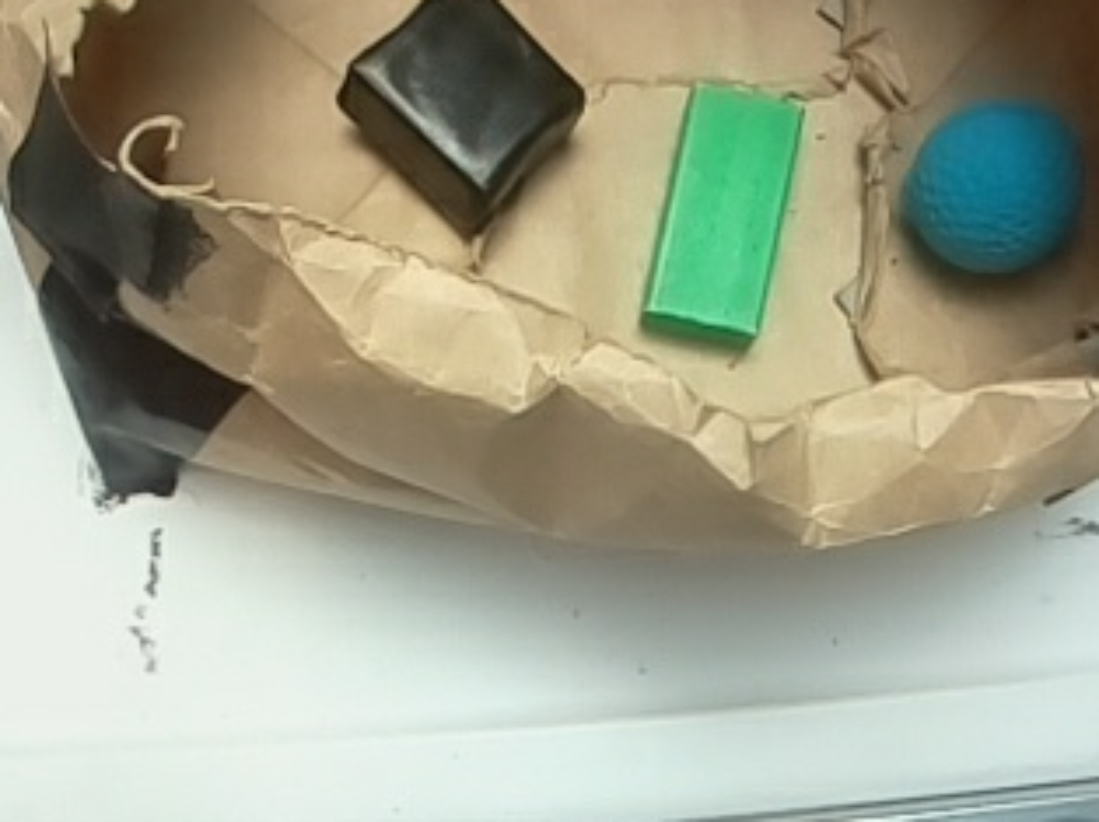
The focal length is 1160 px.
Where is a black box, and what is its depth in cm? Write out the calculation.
Location: (460, 96)
Edges: (394, 29), (528, 172)
Span in pixels = sqrt((528 - 394)**2 + (172 - 29)**2) = 196 px
Real span ~ 4.8 cm
Depth = focal length * real span / span in pixels = 1160 * 4.8 / 196 = 28.4 cm
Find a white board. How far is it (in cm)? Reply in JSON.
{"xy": [624, 627], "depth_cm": 29.5}
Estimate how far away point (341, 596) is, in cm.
29.8
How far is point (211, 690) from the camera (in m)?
0.297
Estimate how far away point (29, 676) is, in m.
0.299
